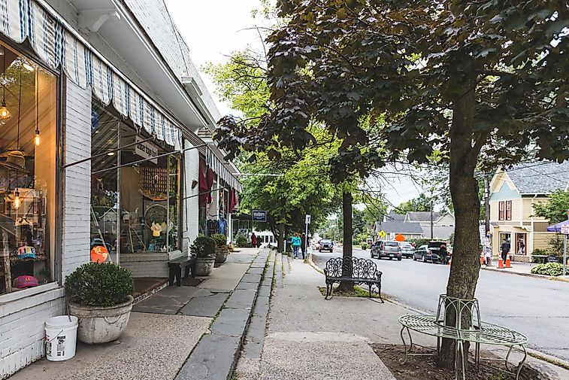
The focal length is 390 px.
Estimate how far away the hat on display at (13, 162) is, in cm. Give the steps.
Edge pixels: (0, 162), (25, 162)
Actual size ≈ 29.5 cm
Size in the image = 25 - 0 = 25 px
Depth = focal length × actual size / size in the image = 390 × 29.5 / 25 = 460.2 cm
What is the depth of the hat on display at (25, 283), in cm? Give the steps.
Edge pixels: (13, 283), (37, 279)
Actual size ≈ 26.1 cm
Size in the image = √((37 - 13)² + (283 - 279)²) = 24 px
Depth = focal length × actual size / size in the image = 390 × 26.1 / 24 = 424.1 cm
